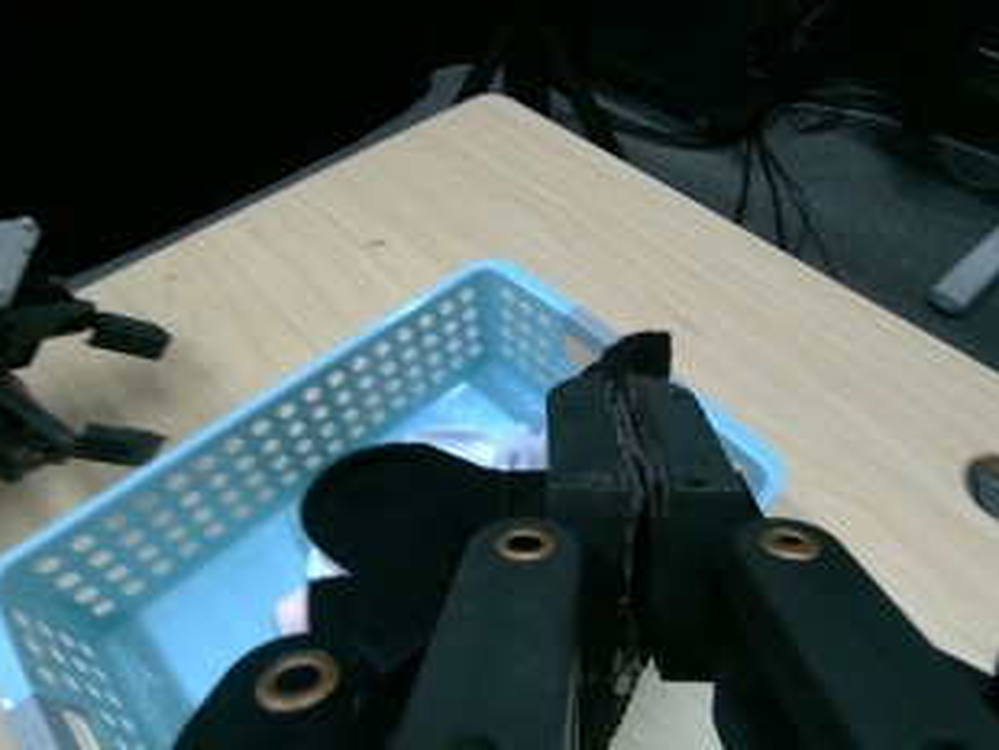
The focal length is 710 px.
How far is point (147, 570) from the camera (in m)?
0.34
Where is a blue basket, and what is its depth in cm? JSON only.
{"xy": [121, 606], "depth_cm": 34.5}
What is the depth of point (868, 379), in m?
0.46
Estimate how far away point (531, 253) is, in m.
0.53
